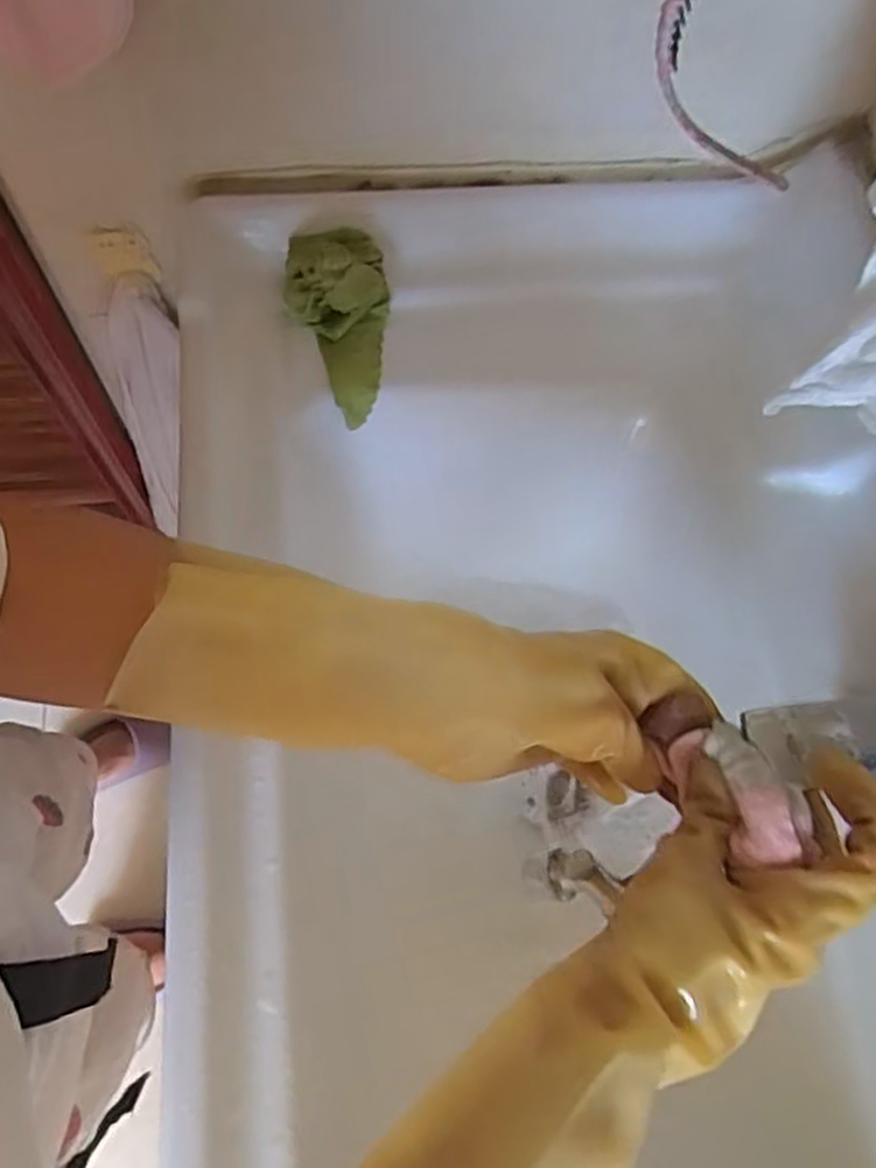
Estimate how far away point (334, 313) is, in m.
0.540
